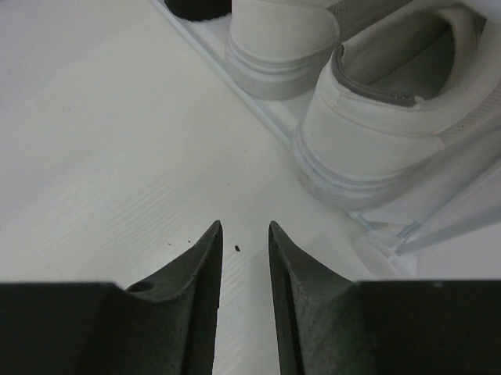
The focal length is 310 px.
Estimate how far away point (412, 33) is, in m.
0.171
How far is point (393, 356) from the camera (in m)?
0.030
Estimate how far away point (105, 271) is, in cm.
20.5
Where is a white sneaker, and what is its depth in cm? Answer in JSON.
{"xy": [371, 93], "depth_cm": 11.9}
